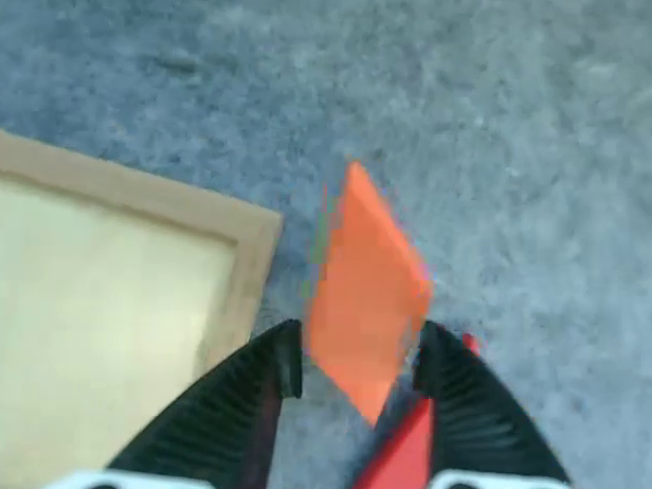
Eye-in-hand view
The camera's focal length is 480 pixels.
how far apart the spot at (114,361) and the spot at (382,485)
(in cm) Answer in a sentence. -> distance from the spot at (114,361) to the spot at (382,485) is roughly 8.9 cm
how far apart the spot at (242,174) and the spot at (567,320)
(in cm) Answer in a sentence. -> distance from the spot at (242,174) to the spot at (567,320) is roughly 10.7 cm
how far apart the spot at (108,441) and the spot at (293,257)
(in cm) Answer in a sentence. -> distance from the spot at (108,441) to the spot at (293,257) is roughly 8.1 cm
Range to the spot at (114,361), in cm? Answer in a sentence. -> Relative to the camera, the spot at (114,361) sits at a depth of 14.6 cm.
The spot at (242,174) is how far from the camera, in cm? Answer in a sentence. -> The estimated depth of the spot at (242,174) from the camera is 13.9 cm.
Tell me how far into the scene the spot at (398,54) sits, measured from the camera. (in cm) Answer in a sentence. -> The estimated depth of the spot at (398,54) from the camera is 13.4 cm.
